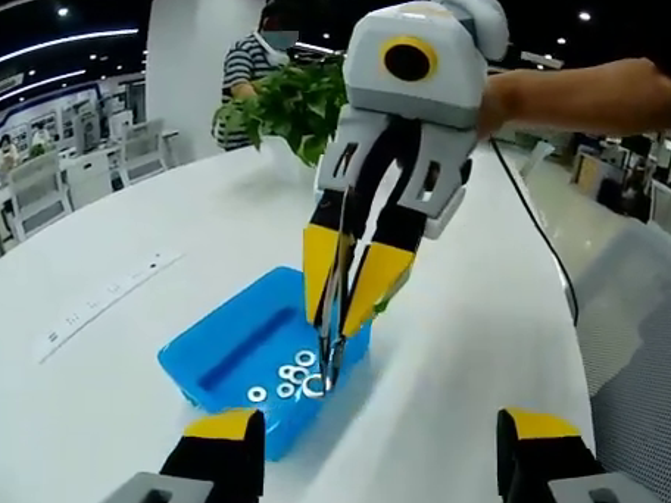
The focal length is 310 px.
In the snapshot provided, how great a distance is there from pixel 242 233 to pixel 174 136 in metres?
2.768

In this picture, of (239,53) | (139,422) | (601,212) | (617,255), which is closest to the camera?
(139,422)

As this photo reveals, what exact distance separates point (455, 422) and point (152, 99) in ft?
12.142

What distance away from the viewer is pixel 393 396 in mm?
245

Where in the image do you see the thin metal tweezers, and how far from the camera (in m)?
[331, 339], 0.152 m

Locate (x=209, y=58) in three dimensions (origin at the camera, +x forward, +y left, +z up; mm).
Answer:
(2607, 1379, 2018)

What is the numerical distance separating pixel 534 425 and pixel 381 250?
10.1 centimetres

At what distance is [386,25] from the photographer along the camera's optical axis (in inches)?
4.69

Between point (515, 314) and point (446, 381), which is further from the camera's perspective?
point (515, 314)

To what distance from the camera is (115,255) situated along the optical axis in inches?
18.20

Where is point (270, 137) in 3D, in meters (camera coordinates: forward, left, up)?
(0.736, 0.170, 0.286)

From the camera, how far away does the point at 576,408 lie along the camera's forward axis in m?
0.203

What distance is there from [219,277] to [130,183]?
7.988ft

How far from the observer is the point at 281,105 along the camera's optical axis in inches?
25.66

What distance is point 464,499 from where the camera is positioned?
153mm

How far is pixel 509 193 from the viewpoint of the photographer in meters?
0.849

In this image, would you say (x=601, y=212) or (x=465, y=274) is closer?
(x=465, y=274)

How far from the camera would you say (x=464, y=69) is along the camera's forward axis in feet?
0.401
